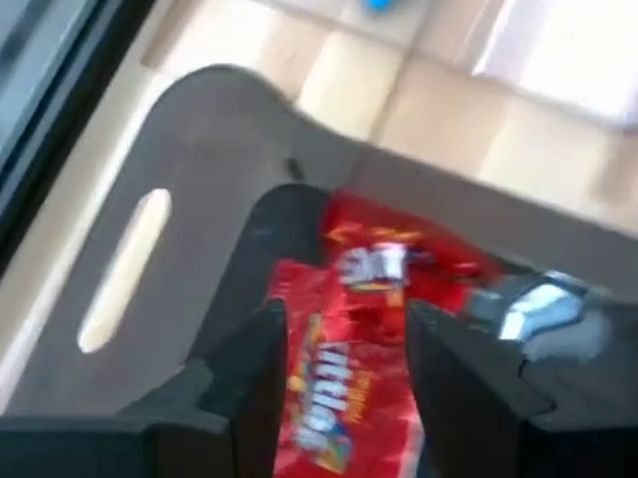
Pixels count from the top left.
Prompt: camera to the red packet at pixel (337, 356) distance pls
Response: 172 millimeters

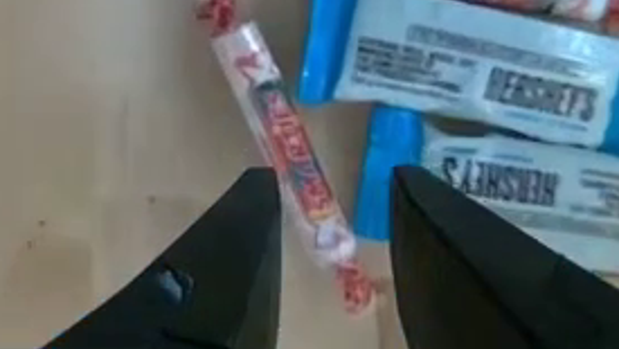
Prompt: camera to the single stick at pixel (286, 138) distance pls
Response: 179 millimeters

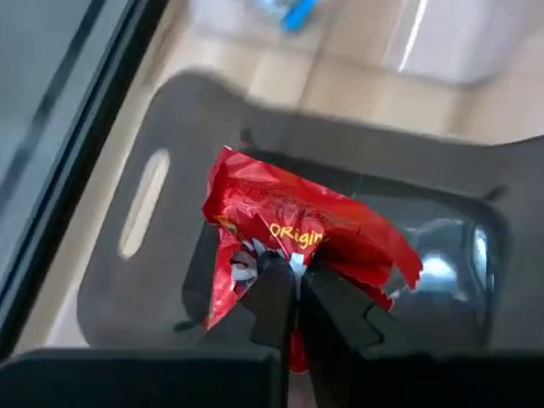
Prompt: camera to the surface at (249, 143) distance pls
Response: 252 millimeters

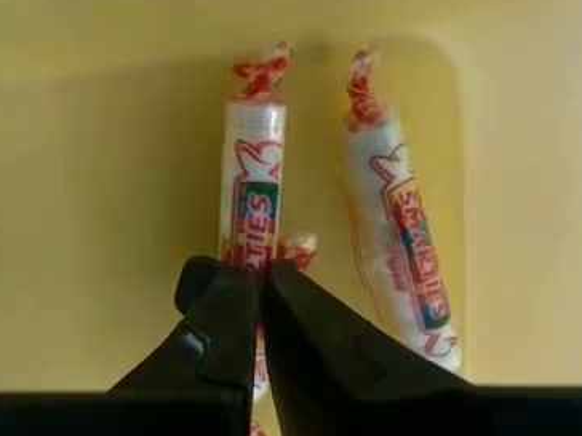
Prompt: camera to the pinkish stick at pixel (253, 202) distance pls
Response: 101 millimeters

